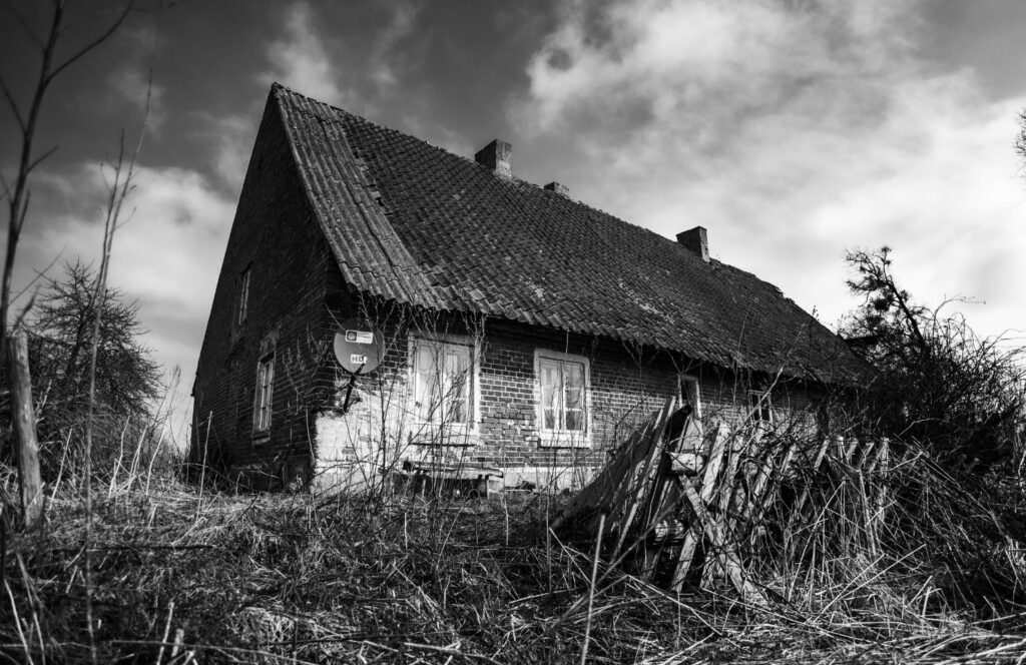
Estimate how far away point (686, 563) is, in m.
2.924
